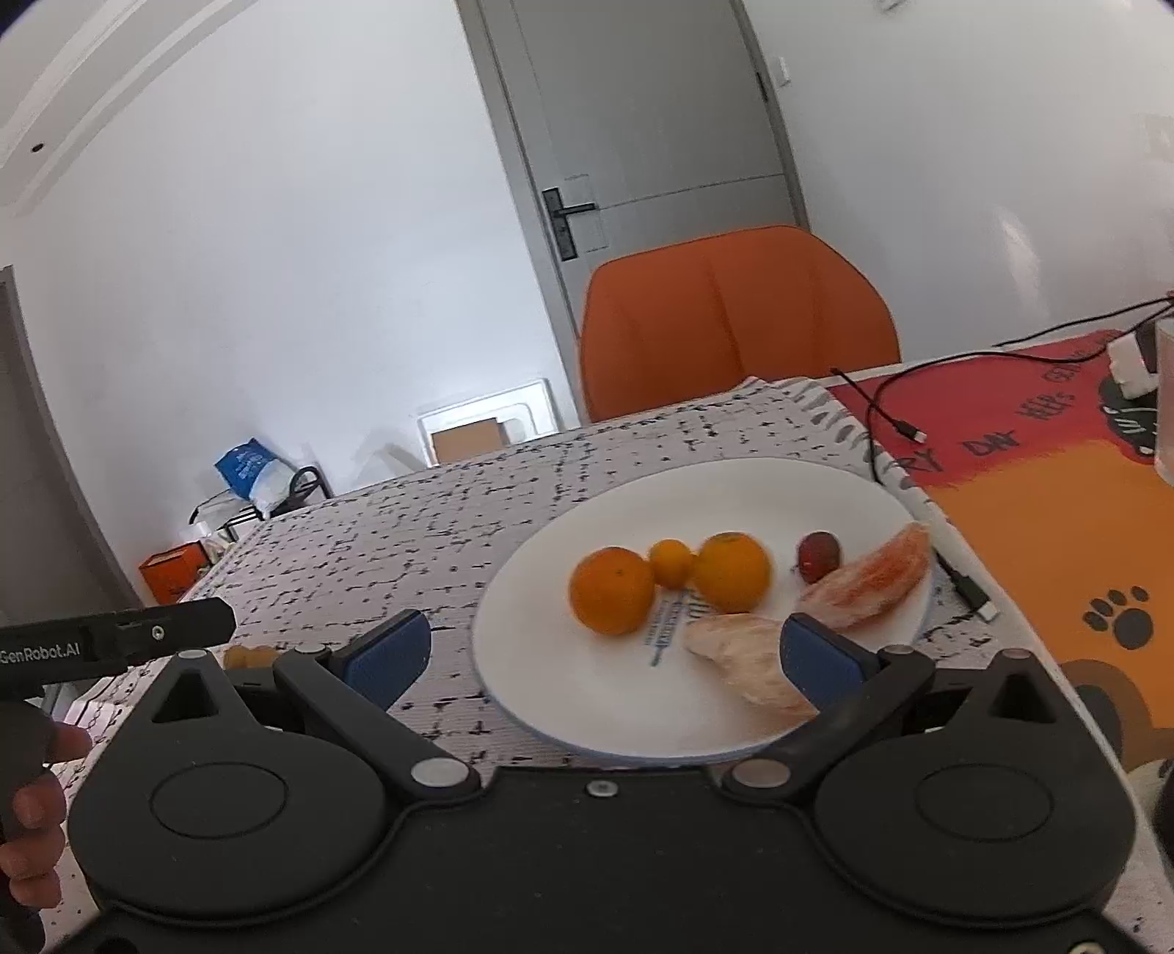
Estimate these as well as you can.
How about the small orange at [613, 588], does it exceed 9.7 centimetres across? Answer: no
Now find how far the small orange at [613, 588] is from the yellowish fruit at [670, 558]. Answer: approximately 4.0 centimetres
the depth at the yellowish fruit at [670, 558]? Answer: approximately 27.2 centimetres
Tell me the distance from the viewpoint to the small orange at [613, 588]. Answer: approximately 24.6 centimetres
